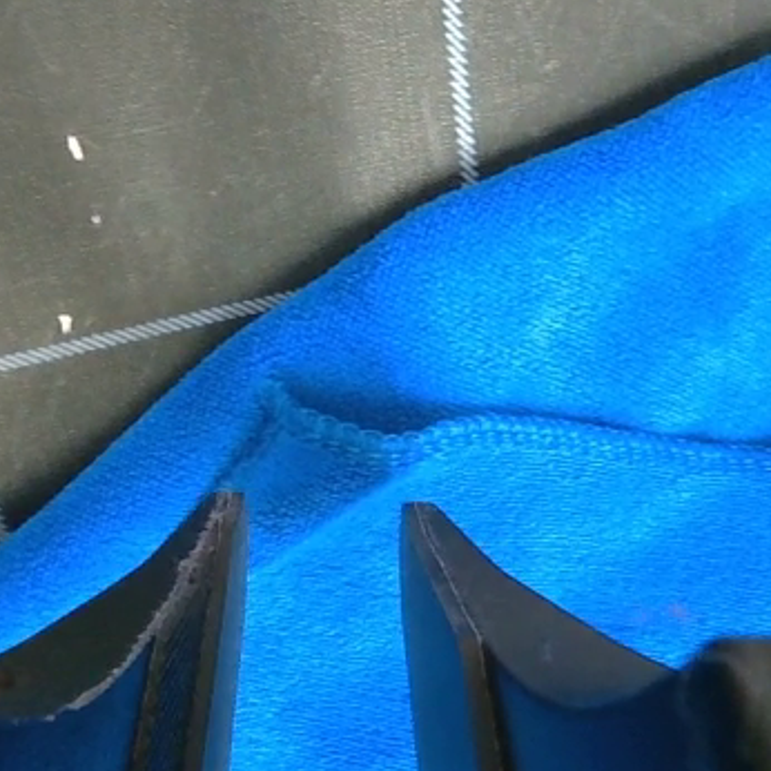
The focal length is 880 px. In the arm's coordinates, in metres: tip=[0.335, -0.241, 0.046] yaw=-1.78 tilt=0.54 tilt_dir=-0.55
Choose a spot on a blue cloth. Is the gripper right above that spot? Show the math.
Blue cloth: at (711, 364)
Spot straight below the gripper: (313, 496)
Offset right in the picture ~ 0.089 m
Offset up in the picture ~ 0.014 m
Picture right, in the arm's axes = (cos(yaw), sin(yaw)) = (cos(-1.78), sin(-1.78)) = (-0.208, -0.978)
Picture up, in the arm's axes = (-sin(yaw), cos(yaw)) = (0.978, -0.208)
Move = offset right * picture right + offset up * picture up = 0.089 * (-0.208, -0.978) + 0.014 * (0.978, -0.208) = (-0.005, -0.090) m
Goal = tip + move = (0.335, -0.241) + (-0.005, -0.090) = (0.330, -0.331) m
Length of the move = sqrt((-0.005)**2 + (-0.090)**2) = 0.090 m
Lined up (within 0.02 m)? 0.090 >= 0.02, so no
